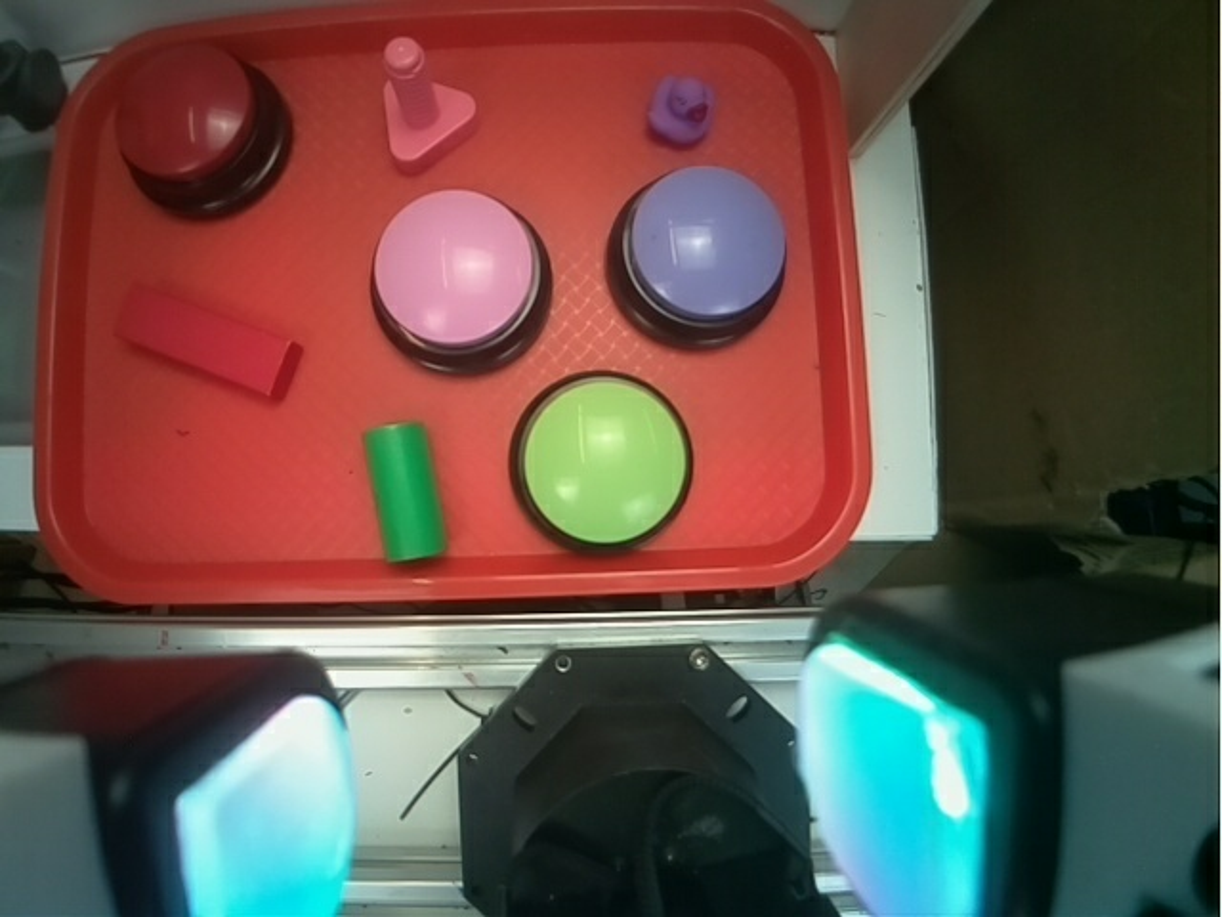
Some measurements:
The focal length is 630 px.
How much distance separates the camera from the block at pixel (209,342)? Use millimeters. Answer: 293 mm.
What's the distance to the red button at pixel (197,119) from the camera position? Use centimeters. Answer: 28.0 cm.
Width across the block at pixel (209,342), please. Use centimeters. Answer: 2.9 cm.
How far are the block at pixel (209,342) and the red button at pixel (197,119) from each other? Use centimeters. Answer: 10.6 cm.
